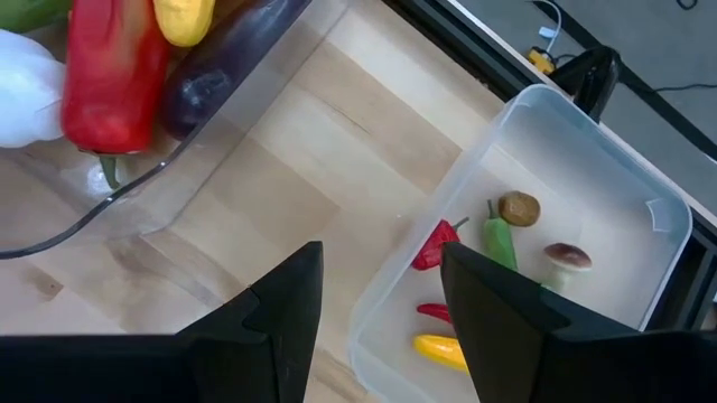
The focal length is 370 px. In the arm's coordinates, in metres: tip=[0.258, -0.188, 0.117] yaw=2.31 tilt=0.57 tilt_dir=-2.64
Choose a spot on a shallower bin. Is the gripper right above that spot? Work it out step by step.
Shallower bin: at (616, 213)
Where the gripper would land: (344, 264)
Gap right in the picture: about 0.186 m
Gap up in the picture: about 0.035 m
Picture right, in the arm's axes = (cos(yaw), sin(yaw)) = (cos(2.31), sin(2.31)) = (-0.674, 0.739)
Picture up, in the arm's axes = (-sin(yaw), cos(yaw)) = (-0.739, -0.674)
Move = gap right * picture right + gap up * picture up = 0.186 * (-0.674, 0.739) + 0.035 * (-0.739, -0.674) = (-0.151, 0.114) m
Target = tip + move = (0.258, -0.188) + (-0.151, 0.114) = (0.107, -0.074) m
Length of the move = sqrt((-0.151)^2 + 0.114^2) = 0.189 m
Lined up (within 0.02 m)? 0.189 >= 0.02, so no
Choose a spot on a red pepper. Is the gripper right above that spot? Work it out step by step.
Red pepper: at (118, 46)
Where the gripper would land: (344, 264)
Gap right in the picture: about -0.120 m
Gap up in the picture: about 0.105 m
Picture right, in the arm's axes = (cos(yaw), sin(yaw)) = (cos(2.31), sin(2.31)) = (-0.674, 0.739)
Picture up, in the arm's axes = (-sin(yaw), cos(yaw)) = (-0.739, -0.674)
Move = gap right * picture right + gap up * picture up = -0.120 * (-0.674, 0.739) + 0.105 * (-0.739, -0.674) = (0.003, -0.159) m
Target = tip + move = (0.258, -0.188) + (0.003, -0.159) = (0.261, -0.347) m
Length of the move = sqrt(0.003^2 + (-0.159)^2) = 0.159 m
Lined up (within 0.02 m)? 0.159 >= 0.02, so no
